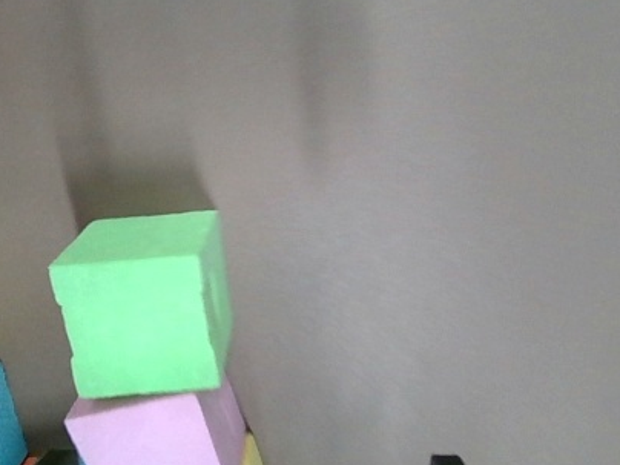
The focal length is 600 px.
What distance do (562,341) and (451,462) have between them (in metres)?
0.194

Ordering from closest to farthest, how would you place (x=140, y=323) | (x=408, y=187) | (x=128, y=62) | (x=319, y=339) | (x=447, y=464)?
1. (x=447, y=464)
2. (x=140, y=323)
3. (x=128, y=62)
4. (x=408, y=187)
5. (x=319, y=339)

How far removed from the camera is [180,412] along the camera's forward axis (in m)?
0.238

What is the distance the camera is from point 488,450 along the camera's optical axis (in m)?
0.328

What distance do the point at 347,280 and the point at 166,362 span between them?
103 millimetres

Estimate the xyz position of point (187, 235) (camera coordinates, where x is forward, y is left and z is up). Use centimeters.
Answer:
(24.7, 5.1, -0.1)

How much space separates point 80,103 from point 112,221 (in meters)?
0.055

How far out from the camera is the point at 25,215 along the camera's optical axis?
0.280 meters

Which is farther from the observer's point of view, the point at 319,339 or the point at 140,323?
the point at 319,339

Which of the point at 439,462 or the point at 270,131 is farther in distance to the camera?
the point at 270,131

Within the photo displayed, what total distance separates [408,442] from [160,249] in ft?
0.601

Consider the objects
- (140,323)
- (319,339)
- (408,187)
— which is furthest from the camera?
(319,339)

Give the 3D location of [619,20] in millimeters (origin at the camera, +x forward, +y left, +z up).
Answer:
(263, -133, 91)

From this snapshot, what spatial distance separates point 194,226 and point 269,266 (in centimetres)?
4.9

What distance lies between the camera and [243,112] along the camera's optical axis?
269 millimetres

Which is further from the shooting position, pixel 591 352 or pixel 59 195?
pixel 591 352

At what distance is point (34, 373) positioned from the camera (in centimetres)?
30.6

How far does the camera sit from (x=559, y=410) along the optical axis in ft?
1.055

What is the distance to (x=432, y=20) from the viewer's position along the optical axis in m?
0.261

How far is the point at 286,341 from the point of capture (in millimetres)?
304

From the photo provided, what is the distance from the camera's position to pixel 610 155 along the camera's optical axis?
281mm

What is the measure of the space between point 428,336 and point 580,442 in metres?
0.112

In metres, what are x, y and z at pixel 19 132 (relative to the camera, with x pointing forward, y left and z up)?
(0.269, 0.133, 0.045)
